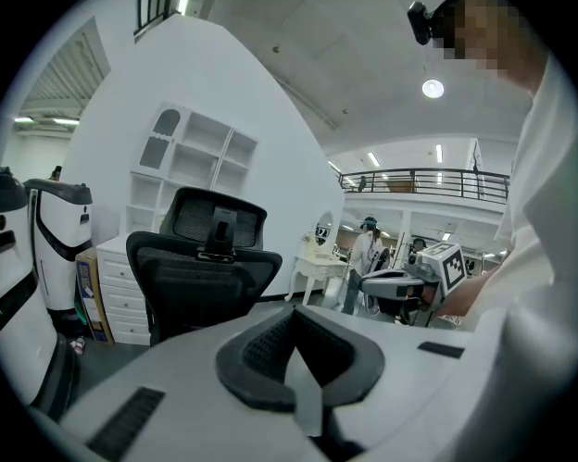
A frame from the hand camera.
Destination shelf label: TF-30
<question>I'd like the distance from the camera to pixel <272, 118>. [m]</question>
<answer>1.46</answer>
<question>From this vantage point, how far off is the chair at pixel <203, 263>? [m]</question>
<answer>0.37</answer>
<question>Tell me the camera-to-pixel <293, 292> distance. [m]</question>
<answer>2.09</answer>
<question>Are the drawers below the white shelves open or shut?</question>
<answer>The drawers are shut.</answer>
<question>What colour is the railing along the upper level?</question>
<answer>Black</answer>
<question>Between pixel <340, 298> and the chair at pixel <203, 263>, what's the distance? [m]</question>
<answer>2.85</answer>
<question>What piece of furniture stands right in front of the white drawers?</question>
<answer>An office chair</answer>
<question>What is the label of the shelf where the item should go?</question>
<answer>TF-30</answer>
